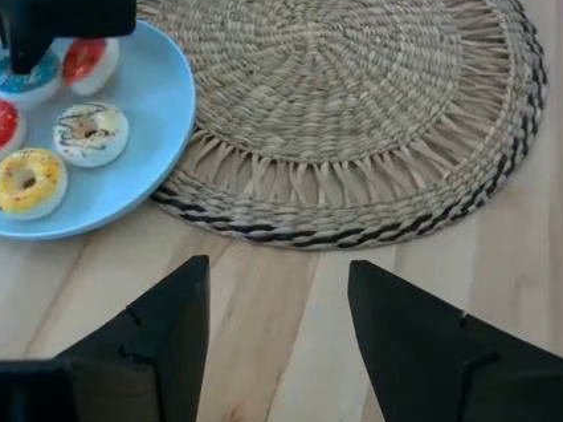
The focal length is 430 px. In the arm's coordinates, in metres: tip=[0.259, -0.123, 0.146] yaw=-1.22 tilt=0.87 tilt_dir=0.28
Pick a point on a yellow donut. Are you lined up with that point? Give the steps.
Yellow donut: at (28, 185)
Where the gripper would land if lowered straight down: (245, 365)
Gap right in the picture ≈ -0.141 m
Gap up in the picture ≈ 0.108 m
Picture right, in the arm's axes = (cos(yaw), sin(yaw)) = (cos(-1.22), sin(-1.22)) = (0.344, -0.939)
Picture up, in the arm's axes = (-sin(yaw), cos(yaw)) = (0.939, 0.344)
Move = gap right × picture right + gap up × picture up = -0.141 × (0.344, -0.939) + 0.108 × (0.939, 0.344) = (0.053, 0.170) m
Goal = tip + move = (0.259, -0.123) + (0.053, 0.170) = (0.312, 0.047) m
Length of the move = √(0.053² + 0.170²) = 0.178 m
Lined up (within 0.02 m)? 0.178 ≥ 0.02, so no
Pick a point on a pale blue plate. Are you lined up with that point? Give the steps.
Pale blue plate: at (150, 89)
Where the gripper would land if lowered straight down: (245, 365)
Gap right in the picture ≈ -0.071 m
Gap up in the picture ≈ 0.188 m
Picture right, in the arm's axes = (cos(yaw), sin(yaw)) = (cos(-1.22), sin(-1.22)) = (0.344, -0.939)
Picture up, in the arm's axes = (-sin(yaw), cos(yaw)) = (0.939, 0.344)
Move = gap right × picture right + gap up × picture up = -0.071 × (0.344, -0.939) + 0.188 × (0.939, 0.344) = (0.152, 0.131) m
Goal = tip + move = (0.259, -0.123) + (0.152, 0.131) = (0.411, 0.008) m
Length of the move = √(0.152² + 0.131²) = 0.201 m
Lined up (within 0.02 m)? 0.201 ≥ 0.02, so no
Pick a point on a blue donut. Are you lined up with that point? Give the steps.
Blue donut: at (11, 84)
Where the gripper would land if lowered straight down: (245, 365)
Gap right in the picture ≈ -0.169 m
Gap up in the picture ≈ 0.185 m
Picture right, in the arm's axes = (cos(yaw), sin(yaw)) = (cos(-1.22), sin(-1.22)) = (0.344, -0.939)
Picture up, in the arm's axes = (-sin(yaw), cos(yaw)) = (0.939, 0.344)
Move = gap right × picture right + gap up × picture up = -0.169 × (0.344, -0.939) + 0.185 × (0.939, 0.344) = (0.116, 0.222) m
Goal = tip + move = (0.259, -0.123) + (0.116, 0.222) = (0.375, 0.099) m
Length of the move = √(0.116² + 0.222²) = 0.250 m
Lined up (within 0.02 m)? 0.250 ≥ 0.02, so no
